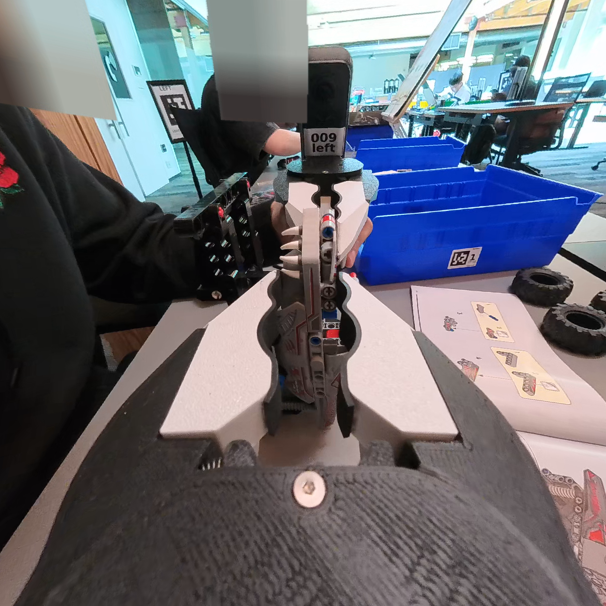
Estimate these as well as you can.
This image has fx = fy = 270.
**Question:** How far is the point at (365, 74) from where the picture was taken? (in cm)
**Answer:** Roughly 481.3 cm from the viewpoint.

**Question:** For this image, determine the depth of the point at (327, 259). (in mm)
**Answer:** That's 127 mm.

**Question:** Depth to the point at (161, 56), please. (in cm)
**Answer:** Maybe 419.9 cm.

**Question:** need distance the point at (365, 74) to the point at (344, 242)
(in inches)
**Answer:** ~247.1 in

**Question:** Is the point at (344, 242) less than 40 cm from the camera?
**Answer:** Yes.

